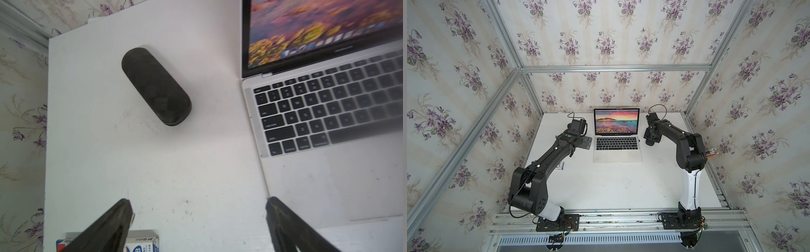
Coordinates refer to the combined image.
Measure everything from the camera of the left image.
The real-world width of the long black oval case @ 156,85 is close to 57 millimetres.
